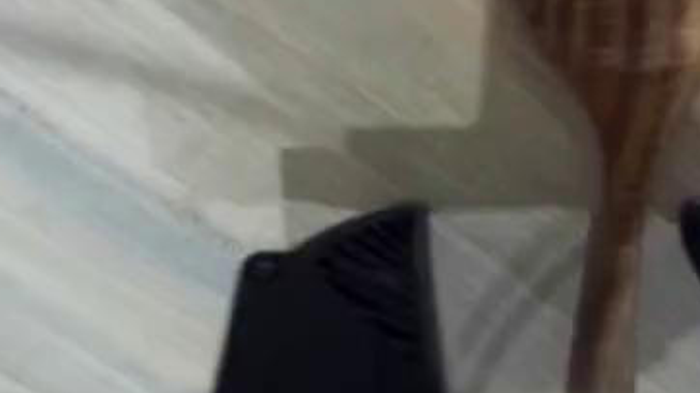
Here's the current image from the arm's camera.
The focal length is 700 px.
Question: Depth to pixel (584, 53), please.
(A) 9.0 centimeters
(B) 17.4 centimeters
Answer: (B) 17.4 centimeters

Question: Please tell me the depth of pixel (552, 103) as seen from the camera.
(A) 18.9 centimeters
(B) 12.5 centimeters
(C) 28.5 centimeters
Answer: (A) 18.9 centimeters

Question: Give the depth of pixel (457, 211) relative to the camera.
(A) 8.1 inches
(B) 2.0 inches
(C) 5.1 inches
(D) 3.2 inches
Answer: (A) 8.1 inches

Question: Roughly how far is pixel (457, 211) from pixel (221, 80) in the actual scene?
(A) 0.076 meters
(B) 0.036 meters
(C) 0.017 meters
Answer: (A) 0.076 meters

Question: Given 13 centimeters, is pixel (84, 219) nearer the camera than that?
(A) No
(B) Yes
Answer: (A) No

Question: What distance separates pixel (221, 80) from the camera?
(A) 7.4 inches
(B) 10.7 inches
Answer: (A) 7.4 inches

